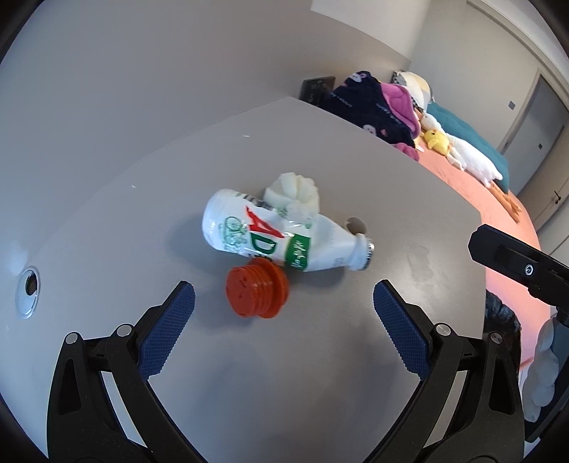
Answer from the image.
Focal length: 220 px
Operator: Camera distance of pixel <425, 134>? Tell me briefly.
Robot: Close to 1.164 meters.
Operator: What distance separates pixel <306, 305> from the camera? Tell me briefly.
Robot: 0.172 meters, roughly.
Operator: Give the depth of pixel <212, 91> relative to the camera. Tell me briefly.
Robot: Maybe 0.263 meters.
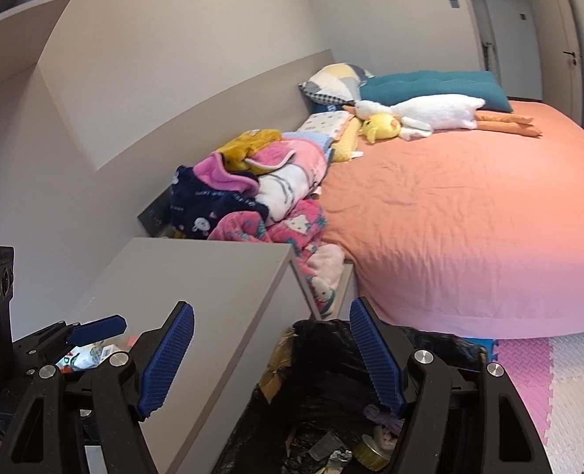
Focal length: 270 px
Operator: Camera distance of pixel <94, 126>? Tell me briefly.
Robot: Close to 0.522 meters.
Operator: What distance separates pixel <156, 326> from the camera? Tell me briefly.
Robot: 0.378 meters, roughly.
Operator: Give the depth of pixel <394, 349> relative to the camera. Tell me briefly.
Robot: Maybe 0.081 meters.
